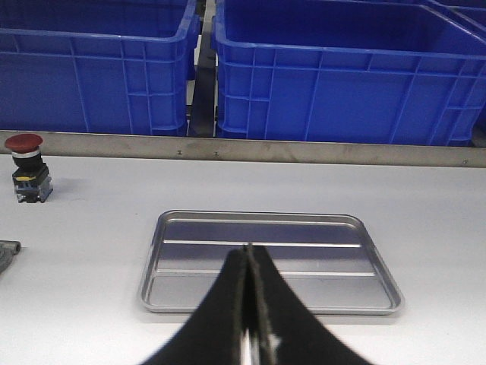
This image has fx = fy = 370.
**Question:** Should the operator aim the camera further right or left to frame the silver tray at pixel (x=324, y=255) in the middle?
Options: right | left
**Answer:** right

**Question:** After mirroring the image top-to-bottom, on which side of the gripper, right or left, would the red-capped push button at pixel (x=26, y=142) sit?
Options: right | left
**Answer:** left

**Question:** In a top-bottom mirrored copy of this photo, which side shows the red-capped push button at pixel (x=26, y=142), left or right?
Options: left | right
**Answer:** left

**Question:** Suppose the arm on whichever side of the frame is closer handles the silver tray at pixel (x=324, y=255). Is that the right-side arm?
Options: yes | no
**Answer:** yes

